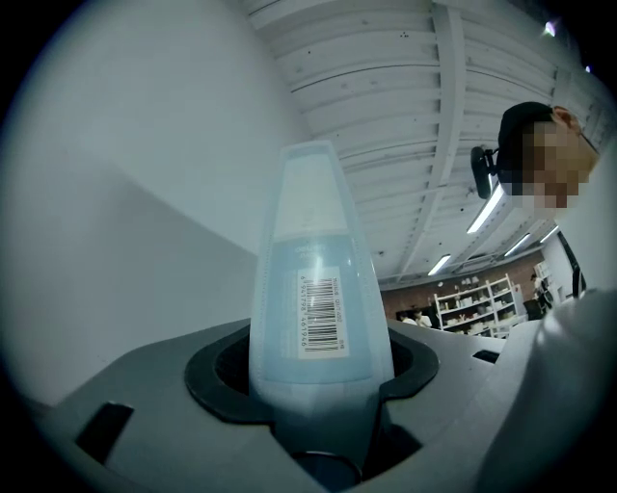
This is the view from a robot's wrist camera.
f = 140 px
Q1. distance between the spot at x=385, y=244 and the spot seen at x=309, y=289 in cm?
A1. 299.7cm

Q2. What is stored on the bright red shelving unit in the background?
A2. The shelving unit is white, not red.

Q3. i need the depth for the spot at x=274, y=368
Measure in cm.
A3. 6.2cm

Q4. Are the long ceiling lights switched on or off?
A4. The ceiling lights are switched on.

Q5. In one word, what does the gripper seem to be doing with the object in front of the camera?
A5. Holding

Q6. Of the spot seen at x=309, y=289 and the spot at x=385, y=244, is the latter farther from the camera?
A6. yes

